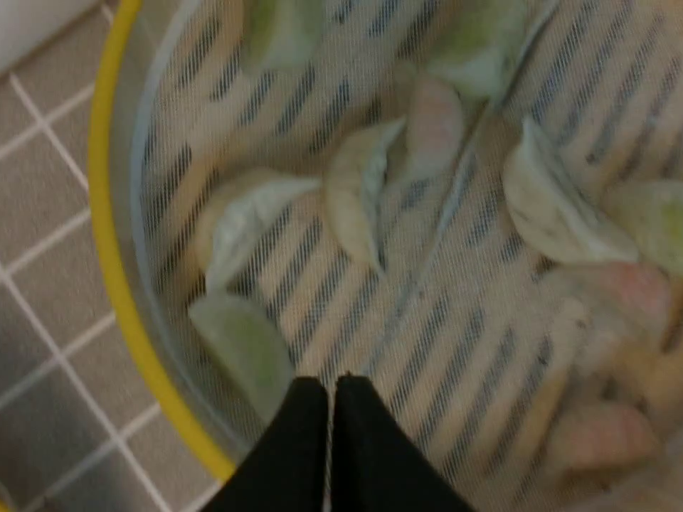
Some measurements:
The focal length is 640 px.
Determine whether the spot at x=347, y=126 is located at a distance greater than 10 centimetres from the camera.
yes

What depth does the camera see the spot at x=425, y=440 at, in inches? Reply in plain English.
The spot at x=425, y=440 appears at a camera distance of 8.9 inches.

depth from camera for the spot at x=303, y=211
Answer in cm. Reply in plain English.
The spot at x=303, y=211 appears at a camera distance of 23.1 centimetres.

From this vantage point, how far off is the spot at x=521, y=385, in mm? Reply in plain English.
The camera sees the spot at x=521, y=385 at a depth of 234 millimetres.

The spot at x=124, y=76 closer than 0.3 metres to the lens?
yes

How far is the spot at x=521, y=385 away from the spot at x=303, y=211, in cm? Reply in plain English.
The distance from the spot at x=521, y=385 to the spot at x=303, y=211 is 10.1 centimetres.

